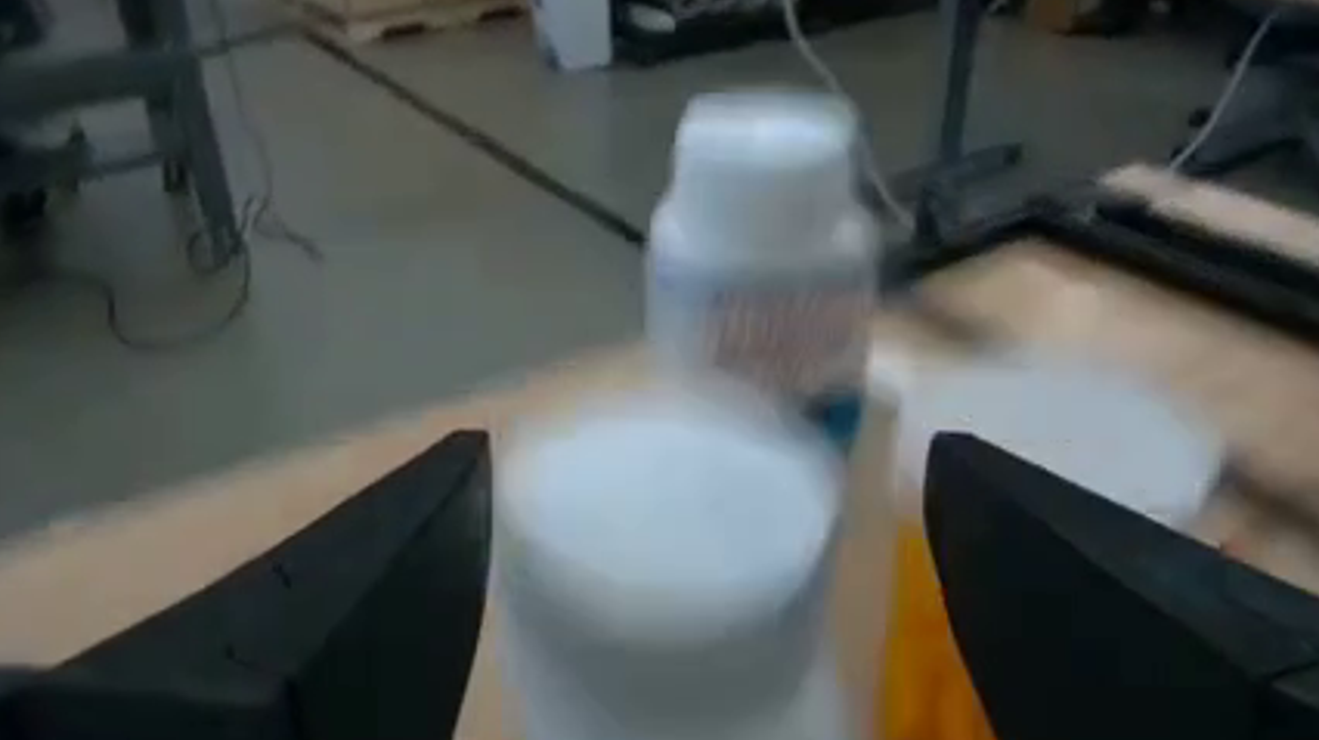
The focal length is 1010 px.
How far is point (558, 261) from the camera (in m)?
2.558
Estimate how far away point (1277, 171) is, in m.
2.820
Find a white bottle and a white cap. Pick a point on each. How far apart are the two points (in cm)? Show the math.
White bottle: at (766, 230), depth ~ 21.4 cm
White cap: at (766, 137), depth ~ 21.7 cm
Gap in the image plane ~ 2.0 cm
Depth gap = 21.7 - 21.4 = 0.3 cm
Distance = sqrt(gap in the image plane**2 + depth gap**2) = sqrt(2.0**2 + 0.3**2) = 2.0 cm
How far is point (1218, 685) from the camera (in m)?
0.062
